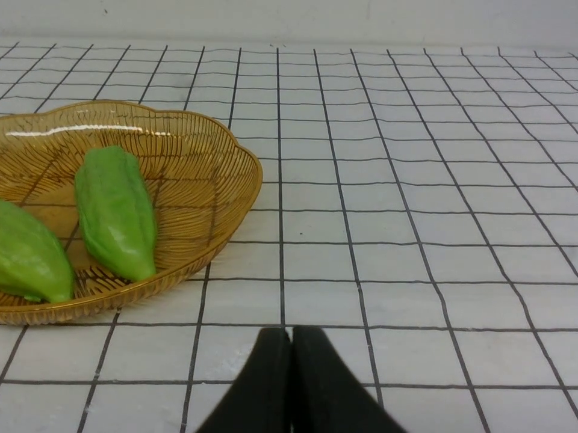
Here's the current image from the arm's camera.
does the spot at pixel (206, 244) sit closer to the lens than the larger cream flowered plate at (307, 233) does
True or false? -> Not found.
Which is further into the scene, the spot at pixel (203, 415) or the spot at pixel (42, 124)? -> spot at pixel (42, 124)
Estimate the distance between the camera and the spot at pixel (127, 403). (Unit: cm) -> 27
